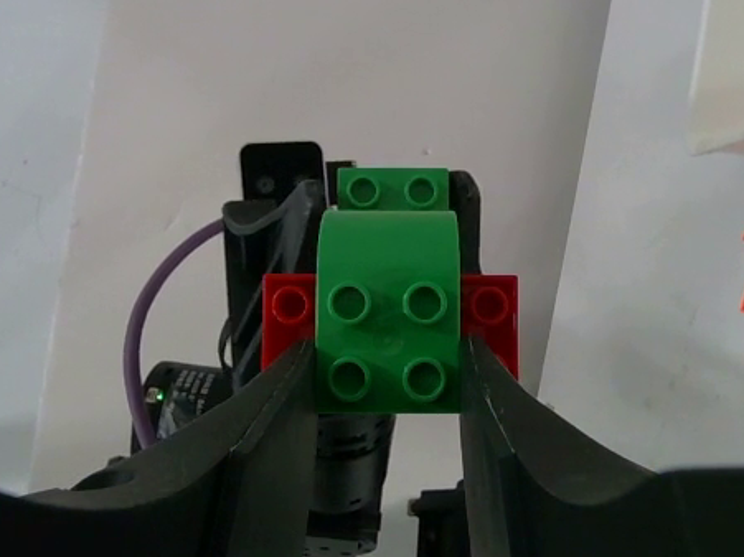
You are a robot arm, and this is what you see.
1. Along whichever side is longest, how long is the green four-stud brick? Measure in cm.
4.5 cm
2. Does the green four-stud brick surpass 6.4 cm in width? True or false?
False
3. Estimate the camera's range to the green four-stud brick. Measure in cm.
14.0 cm
